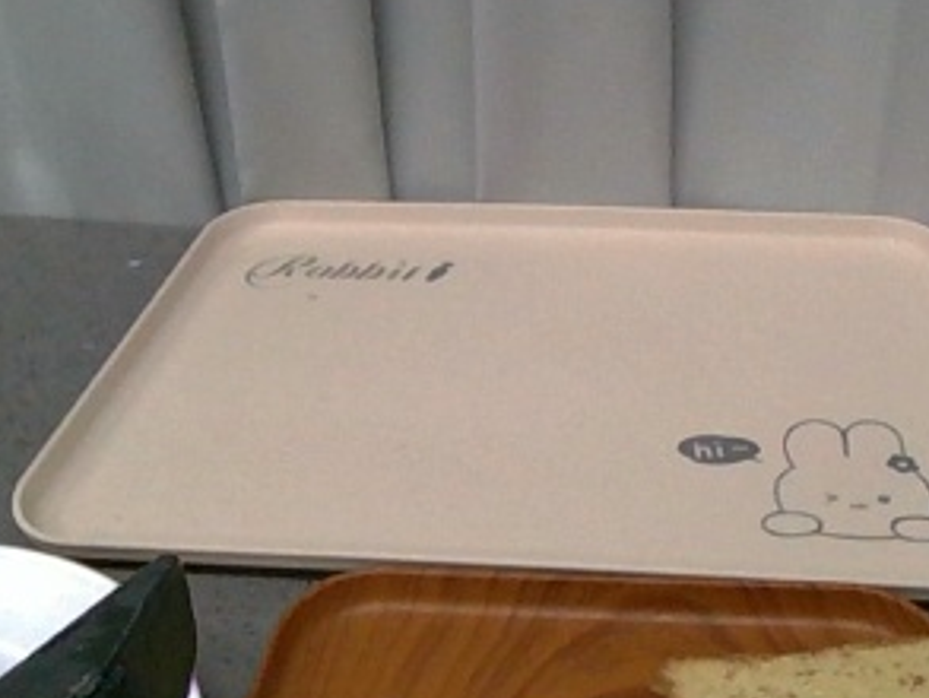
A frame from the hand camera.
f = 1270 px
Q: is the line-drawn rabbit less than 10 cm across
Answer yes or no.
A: Yes
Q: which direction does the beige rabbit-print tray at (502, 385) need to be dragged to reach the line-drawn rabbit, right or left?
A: Right
